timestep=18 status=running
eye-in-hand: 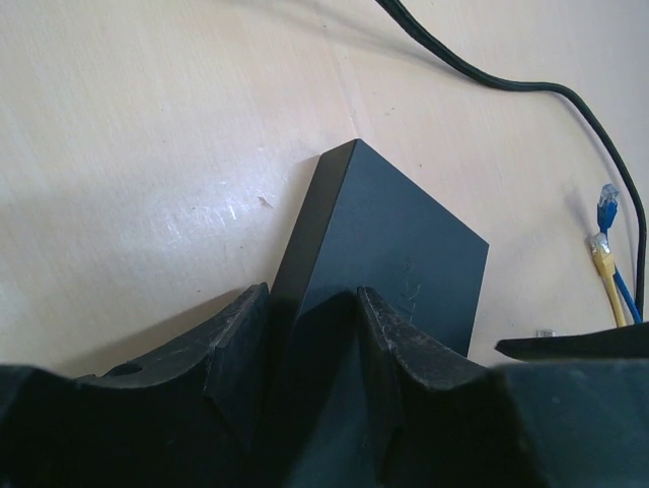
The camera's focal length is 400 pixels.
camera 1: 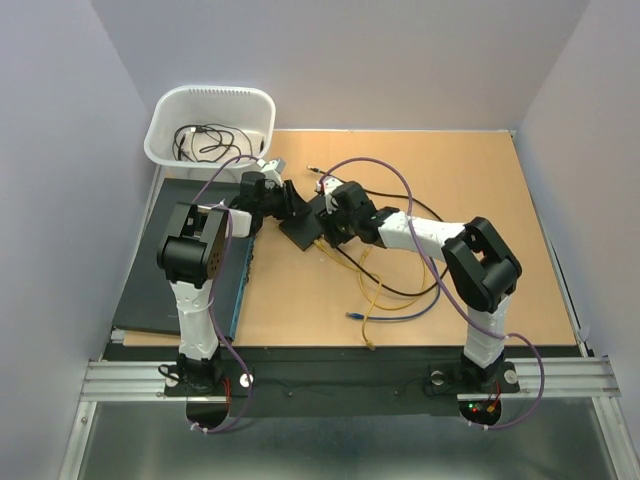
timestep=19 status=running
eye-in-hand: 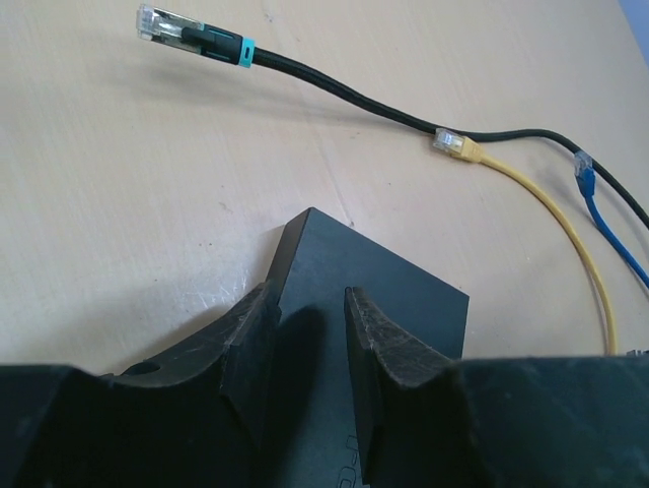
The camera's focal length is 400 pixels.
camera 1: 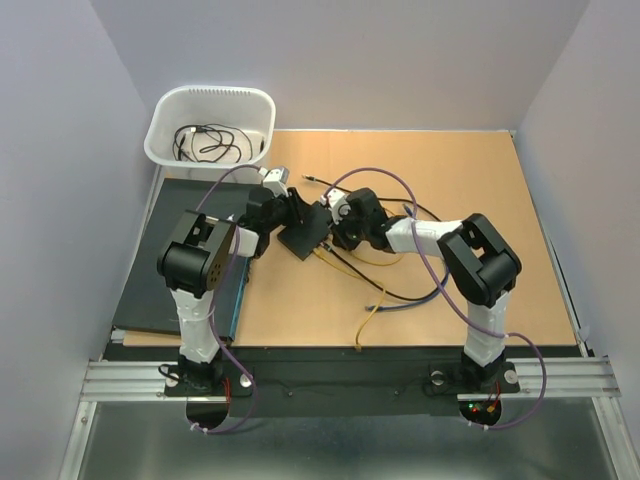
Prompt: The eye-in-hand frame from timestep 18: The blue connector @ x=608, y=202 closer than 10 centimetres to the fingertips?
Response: no

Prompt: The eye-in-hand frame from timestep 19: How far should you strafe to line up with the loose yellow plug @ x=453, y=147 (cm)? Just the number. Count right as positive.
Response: +8.6

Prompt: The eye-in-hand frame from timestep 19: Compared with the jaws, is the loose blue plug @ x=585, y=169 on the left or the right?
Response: right

